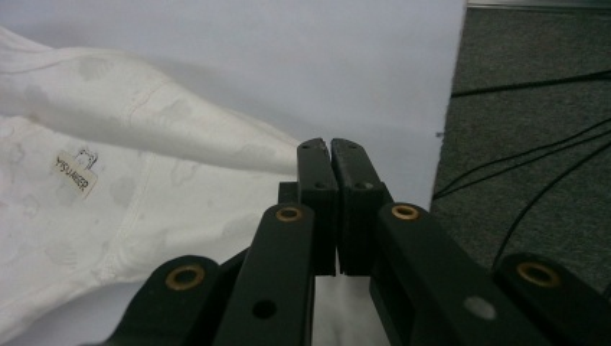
I need to know which of the surface at column 117, row 64 and the surface at column 81, row 28 is farther from the camera.
the surface at column 81, row 28

How far away does the surface at column 399, row 254 sit from the point where this was shot? Use centimetres.
6.5 centimetres

I'm trying to figure out if the surface at column 448, row 274 or the surface at column 362, row 228 is closer to the camera. Which?
the surface at column 448, row 274

between the surface at column 384, row 211 and the surface at column 381, row 87 which is further from camera
the surface at column 381, row 87

What's the 3D distance the surface at column 384, row 211 to the surface at column 362, row 228? Use centimetres.
0.9 centimetres

